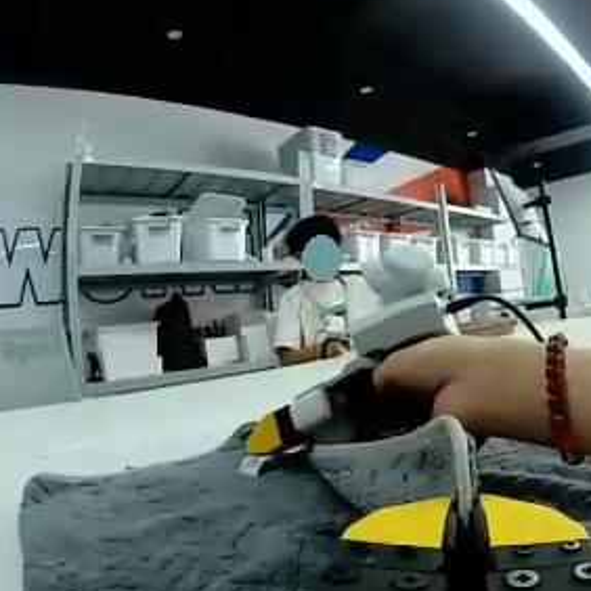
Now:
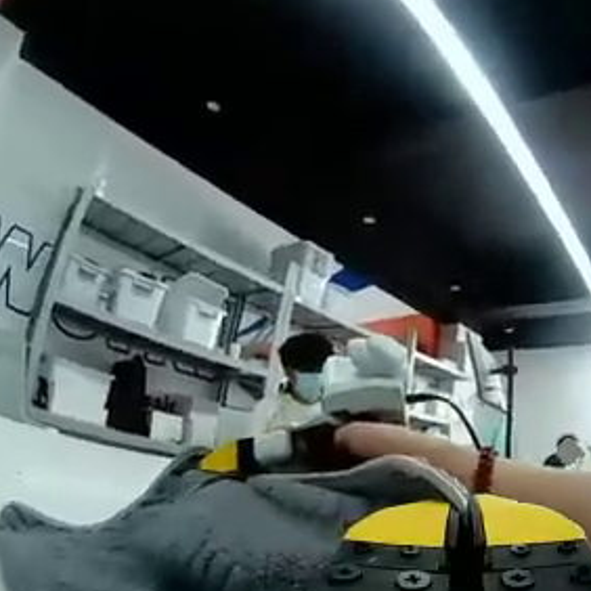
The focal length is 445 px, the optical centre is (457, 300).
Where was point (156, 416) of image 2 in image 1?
[209, 344]
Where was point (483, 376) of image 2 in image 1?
[518, 213]
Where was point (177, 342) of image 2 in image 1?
[208, 266]
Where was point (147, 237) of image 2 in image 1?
[149, 180]
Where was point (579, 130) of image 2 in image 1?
out of view
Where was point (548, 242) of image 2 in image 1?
[556, 70]
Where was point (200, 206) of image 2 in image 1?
[193, 131]
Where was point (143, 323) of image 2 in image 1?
[170, 261]
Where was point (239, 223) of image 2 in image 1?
[237, 131]
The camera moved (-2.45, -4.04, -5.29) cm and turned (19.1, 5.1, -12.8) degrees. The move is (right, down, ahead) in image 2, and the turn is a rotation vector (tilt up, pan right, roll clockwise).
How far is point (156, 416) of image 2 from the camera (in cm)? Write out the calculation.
In image 1: (209, 344)
Lens distortion: too large to triangulate
Depth ~ 211.9 cm
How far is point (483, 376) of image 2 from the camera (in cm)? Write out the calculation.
In image 1: (518, 213)
Lens distortion: small
Corrected for the turn = (518, 213) rotated by (-19.1, -5.1, 12.8) degrees = (479, 373)
Parallax in x = 479 - 483 = -4 px, too small to triangulate
Depth ~ 223.0 cm
